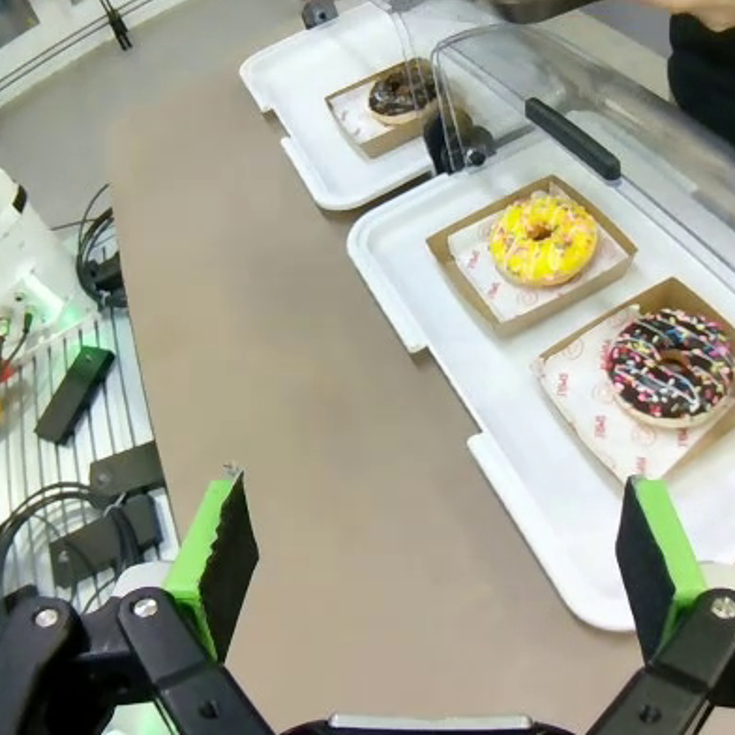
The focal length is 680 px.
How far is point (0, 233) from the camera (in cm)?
87.0
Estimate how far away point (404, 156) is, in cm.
73.3
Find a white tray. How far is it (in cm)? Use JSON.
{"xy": [559, 495], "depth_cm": 45.2}
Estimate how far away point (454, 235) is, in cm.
61.6
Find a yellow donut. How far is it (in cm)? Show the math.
Pixel: (542, 239)
Edge pixels: (490, 240), (597, 240)
Span in pixels = 597 - 490 = 107 px
True span ≈ 9.4 cm
Depth = focal length * true span / span in pixels = 680 * 9.4 / 107 = 59.7 cm
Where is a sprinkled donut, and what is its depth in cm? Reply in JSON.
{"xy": [672, 360], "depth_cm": 45.3}
